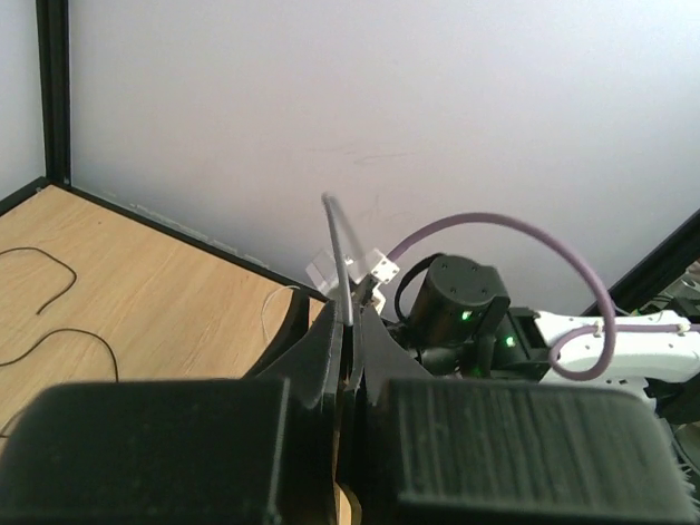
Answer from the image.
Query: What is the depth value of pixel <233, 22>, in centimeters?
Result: 60.4
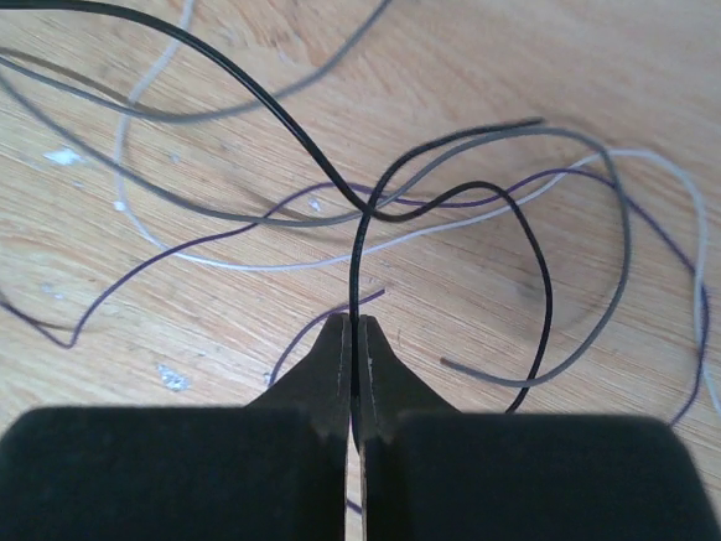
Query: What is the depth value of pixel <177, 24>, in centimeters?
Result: 21.8
